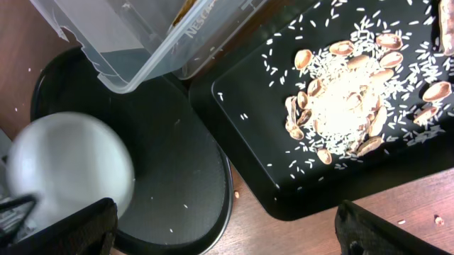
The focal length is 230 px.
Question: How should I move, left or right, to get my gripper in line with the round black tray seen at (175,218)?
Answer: Left.

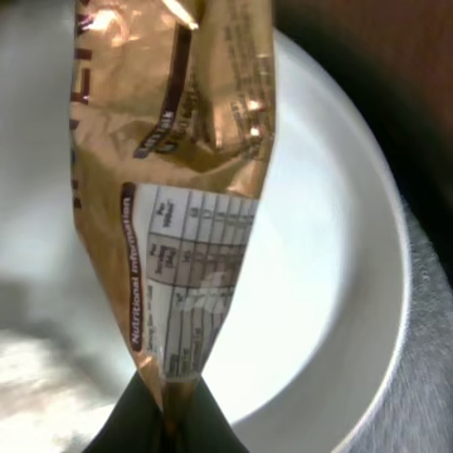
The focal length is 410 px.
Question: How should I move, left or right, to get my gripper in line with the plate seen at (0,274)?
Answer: Left.

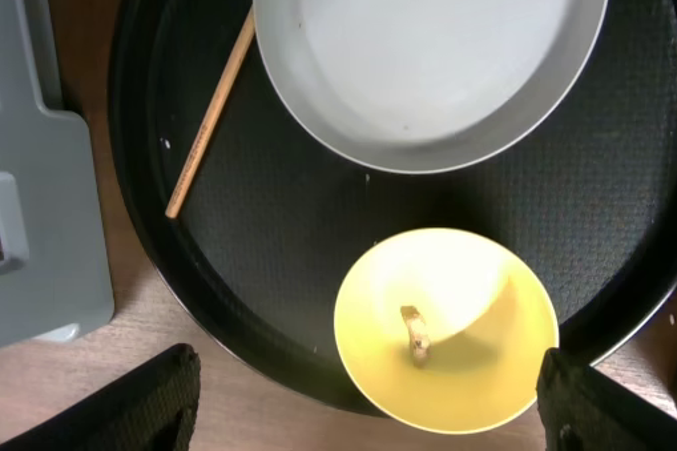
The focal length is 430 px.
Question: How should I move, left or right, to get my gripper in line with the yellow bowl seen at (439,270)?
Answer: Right.

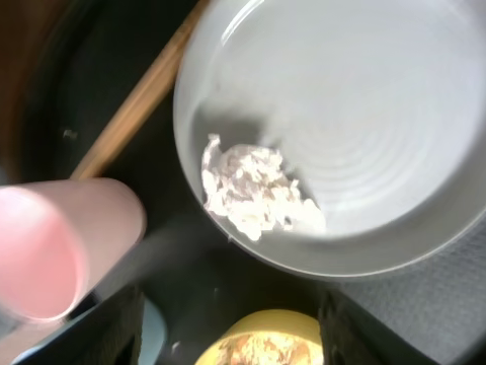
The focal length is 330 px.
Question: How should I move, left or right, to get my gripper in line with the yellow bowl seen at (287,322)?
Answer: Right.

